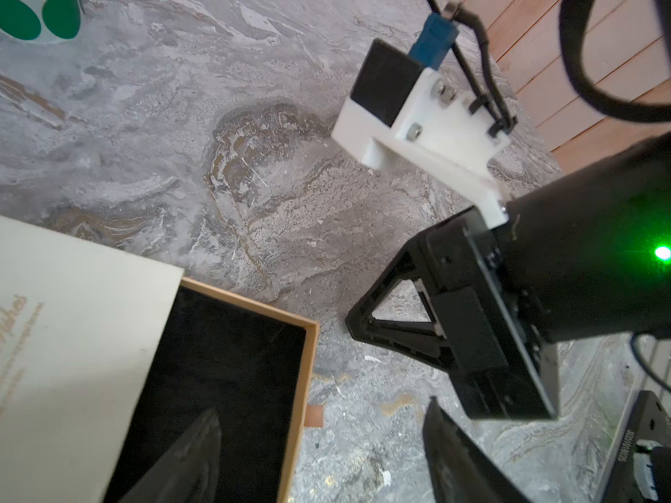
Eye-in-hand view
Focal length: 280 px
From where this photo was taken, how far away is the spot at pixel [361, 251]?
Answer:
22.1 cm
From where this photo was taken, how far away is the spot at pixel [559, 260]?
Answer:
9.9 cm
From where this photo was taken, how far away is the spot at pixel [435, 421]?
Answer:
8.5 cm
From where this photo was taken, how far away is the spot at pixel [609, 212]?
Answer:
9.3 cm
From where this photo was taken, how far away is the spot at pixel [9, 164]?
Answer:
13.4 cm
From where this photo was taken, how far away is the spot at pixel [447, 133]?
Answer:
12.6 cm
